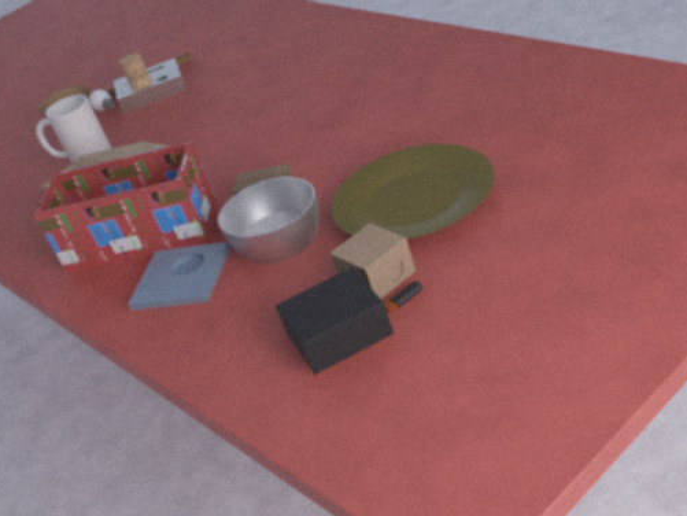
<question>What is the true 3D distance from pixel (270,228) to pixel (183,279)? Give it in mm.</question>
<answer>134 mm</answer>
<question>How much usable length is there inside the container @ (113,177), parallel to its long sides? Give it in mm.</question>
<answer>193 mm</answer>
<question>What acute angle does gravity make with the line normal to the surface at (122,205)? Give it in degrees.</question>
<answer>90°</answer>
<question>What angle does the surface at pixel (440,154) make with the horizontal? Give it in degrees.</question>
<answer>14°</answer>
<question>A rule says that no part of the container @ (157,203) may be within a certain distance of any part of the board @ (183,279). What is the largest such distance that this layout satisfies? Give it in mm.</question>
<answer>11 mm</answer>
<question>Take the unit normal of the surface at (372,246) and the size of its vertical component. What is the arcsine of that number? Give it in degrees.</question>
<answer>90°</answer>
